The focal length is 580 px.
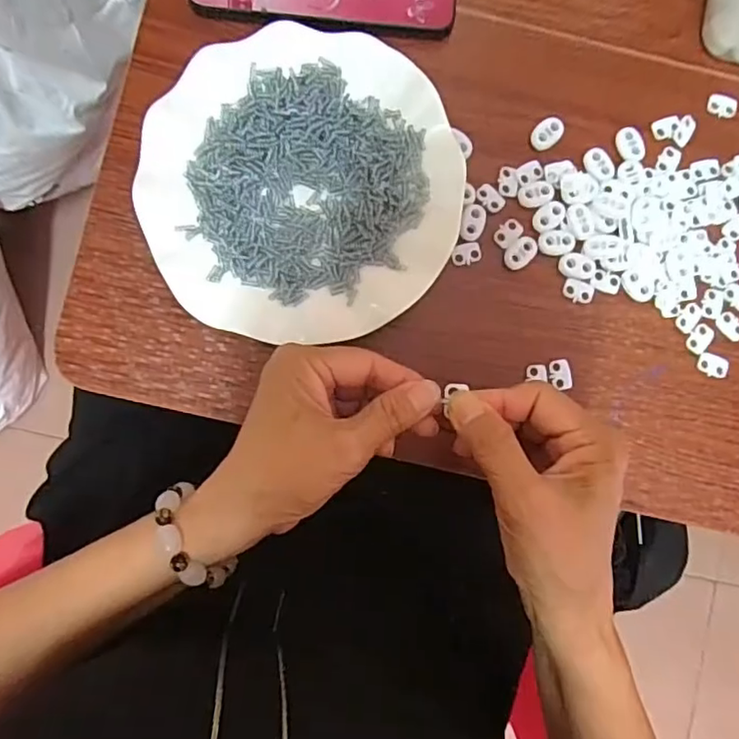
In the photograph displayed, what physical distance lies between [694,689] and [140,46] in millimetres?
1062

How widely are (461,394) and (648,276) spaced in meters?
0.162

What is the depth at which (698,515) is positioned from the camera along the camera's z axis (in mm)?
360

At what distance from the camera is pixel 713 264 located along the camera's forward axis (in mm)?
364

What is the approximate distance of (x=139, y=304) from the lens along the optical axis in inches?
14.10

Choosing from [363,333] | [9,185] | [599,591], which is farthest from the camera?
[9,185]

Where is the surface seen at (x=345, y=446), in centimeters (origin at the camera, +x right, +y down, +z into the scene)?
(-1.1, 3.5, 26.0)

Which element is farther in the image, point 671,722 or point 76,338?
point 671,722

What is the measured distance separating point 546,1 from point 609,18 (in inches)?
1.68

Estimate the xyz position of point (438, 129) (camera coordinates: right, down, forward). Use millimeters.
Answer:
(41, -144, 346)

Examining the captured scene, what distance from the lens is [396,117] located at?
1.143 ft

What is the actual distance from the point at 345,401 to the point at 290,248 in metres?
0.102

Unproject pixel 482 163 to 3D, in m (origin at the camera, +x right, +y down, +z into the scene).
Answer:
(0.072, -0.130, 0.365)

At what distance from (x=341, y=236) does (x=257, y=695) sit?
0.281m

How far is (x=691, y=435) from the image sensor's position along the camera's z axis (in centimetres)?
36.1

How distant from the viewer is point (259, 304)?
33.6 cm

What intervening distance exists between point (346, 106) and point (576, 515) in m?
0.263

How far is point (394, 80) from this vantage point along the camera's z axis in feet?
1.146

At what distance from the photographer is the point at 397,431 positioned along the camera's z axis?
28.3 centimetres

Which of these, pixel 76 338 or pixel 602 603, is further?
pixel 76 338

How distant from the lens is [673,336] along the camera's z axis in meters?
0.363

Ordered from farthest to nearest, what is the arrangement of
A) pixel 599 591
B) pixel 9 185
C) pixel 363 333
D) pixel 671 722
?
pixel 671 722
pixel 9 185
pixel 363 333
pixel 599 591

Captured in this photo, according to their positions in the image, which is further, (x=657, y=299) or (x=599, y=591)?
(x=657, y=299)
